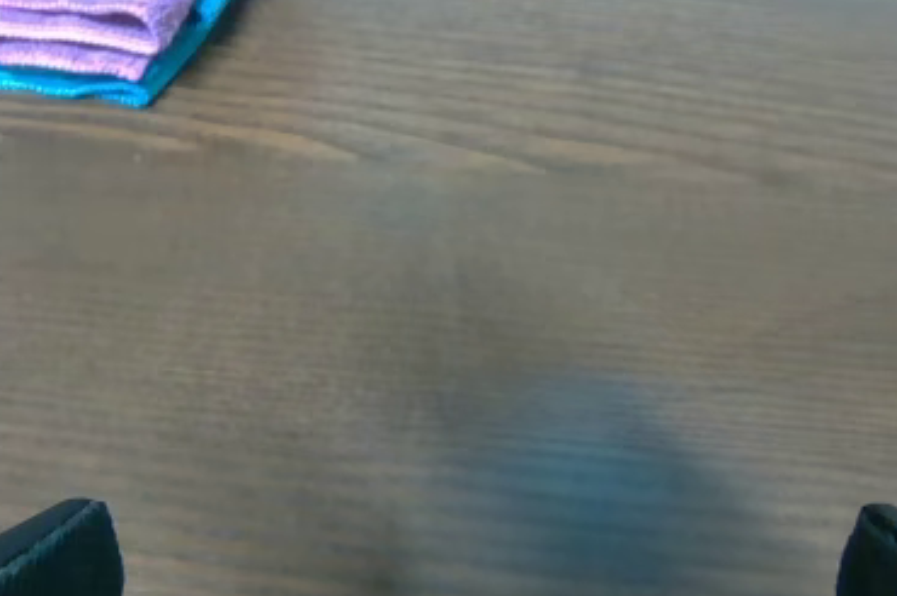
Aligning the claw with the purple cloth at (76, 10) in the gripper's frame takes 0.15 metres left and 0.03 metres up.
To be level with the purple cloth at (76, 10), the gripper must still advance 0.24 metres.
